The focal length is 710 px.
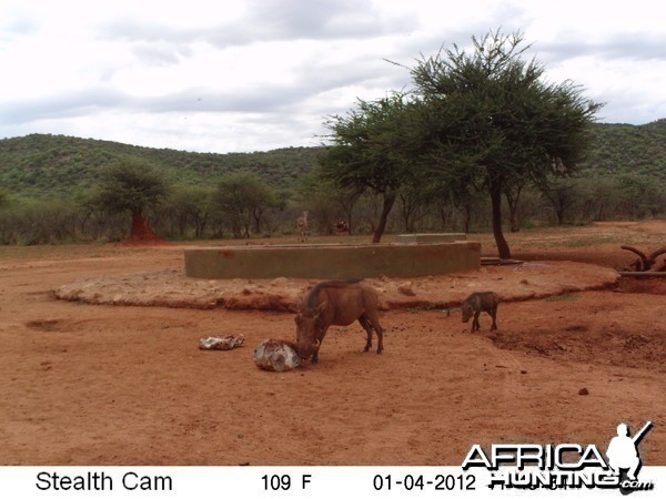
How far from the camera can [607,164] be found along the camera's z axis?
57.5 meters

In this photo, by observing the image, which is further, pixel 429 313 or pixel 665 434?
pixel 429 313

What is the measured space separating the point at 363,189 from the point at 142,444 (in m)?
21.1

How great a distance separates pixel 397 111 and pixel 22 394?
1823cm

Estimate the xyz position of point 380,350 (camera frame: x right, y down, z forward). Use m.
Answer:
(0.58, 1.25, 8.80)

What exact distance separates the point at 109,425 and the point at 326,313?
3.10 metres

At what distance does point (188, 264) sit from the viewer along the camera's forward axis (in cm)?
1518

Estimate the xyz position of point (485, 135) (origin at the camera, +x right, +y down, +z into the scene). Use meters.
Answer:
(4.10, -3.06, 19.17)

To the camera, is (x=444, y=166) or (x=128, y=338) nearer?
(x=128, y=338)

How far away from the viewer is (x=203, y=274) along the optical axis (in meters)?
14.8

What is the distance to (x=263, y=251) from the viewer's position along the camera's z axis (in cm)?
1434

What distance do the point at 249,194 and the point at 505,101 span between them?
25785 millimetres

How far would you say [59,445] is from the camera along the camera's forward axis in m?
5.23

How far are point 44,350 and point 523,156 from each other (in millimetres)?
13396

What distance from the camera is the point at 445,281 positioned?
46.2ft

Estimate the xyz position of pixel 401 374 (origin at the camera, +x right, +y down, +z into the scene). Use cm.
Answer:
(74, 135, 771)

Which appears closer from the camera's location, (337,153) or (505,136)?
(505,136)

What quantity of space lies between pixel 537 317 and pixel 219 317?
16.7ft

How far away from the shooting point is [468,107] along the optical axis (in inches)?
763

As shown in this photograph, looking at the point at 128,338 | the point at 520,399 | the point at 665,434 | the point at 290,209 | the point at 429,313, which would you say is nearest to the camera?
the point at 665,434

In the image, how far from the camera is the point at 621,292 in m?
13.9

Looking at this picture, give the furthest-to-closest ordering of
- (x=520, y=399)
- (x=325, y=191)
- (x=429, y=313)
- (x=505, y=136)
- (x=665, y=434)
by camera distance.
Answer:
1. (x=325, y=191)
2. (x=505, y=136)
3. (x=429, y=313)
4. (x=520, y=399)
5. (x=665, y=434)

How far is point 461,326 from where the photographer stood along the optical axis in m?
10.6
